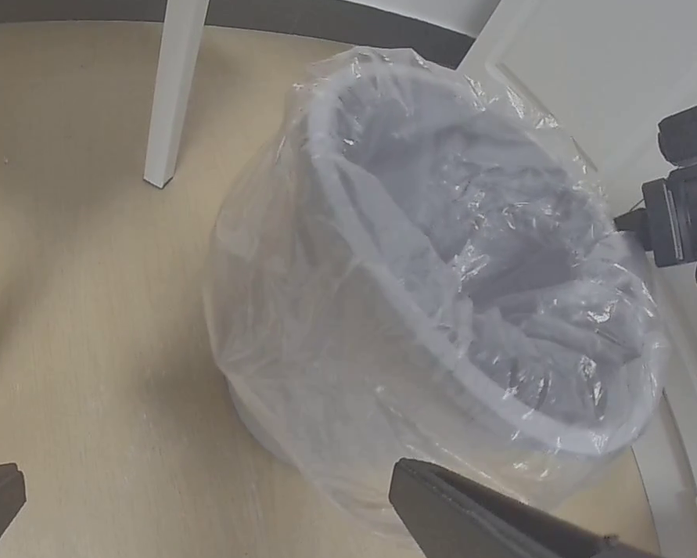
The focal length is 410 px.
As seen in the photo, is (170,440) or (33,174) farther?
(33,174)

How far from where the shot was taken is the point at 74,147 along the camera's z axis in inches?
14.48

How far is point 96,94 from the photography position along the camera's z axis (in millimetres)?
425

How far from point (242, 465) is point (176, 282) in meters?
0.176

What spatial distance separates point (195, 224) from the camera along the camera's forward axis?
0.396 m

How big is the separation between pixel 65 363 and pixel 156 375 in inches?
3.04

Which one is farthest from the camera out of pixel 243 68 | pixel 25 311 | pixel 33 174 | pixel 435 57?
pixel 435 57

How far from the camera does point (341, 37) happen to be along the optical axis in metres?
0.805

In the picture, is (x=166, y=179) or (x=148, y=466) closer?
(x=148, y=466)

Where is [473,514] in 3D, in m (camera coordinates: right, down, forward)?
(0.027, 0.045, 0.075)

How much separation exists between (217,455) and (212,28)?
28.21 inches

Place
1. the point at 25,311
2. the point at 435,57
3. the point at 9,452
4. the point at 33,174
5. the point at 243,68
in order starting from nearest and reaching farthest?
1. the point at 9,452
2. the point at 25,311
3. the point at 33,174
4. the point at 243,68
5. the point at 435,57

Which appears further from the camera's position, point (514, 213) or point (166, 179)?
point (166, 179)

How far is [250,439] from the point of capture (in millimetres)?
316

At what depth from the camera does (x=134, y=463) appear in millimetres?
258

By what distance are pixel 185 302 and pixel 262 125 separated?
1.003 feet

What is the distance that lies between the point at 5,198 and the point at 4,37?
0.362 metres

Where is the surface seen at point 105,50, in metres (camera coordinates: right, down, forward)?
(-0.343, -0.357, 0.480)

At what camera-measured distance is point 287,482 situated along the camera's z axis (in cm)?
31.5

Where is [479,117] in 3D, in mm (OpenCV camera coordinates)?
(86, -98, 251)

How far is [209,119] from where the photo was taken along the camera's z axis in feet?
1.621

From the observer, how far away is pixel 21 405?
22.9 cm
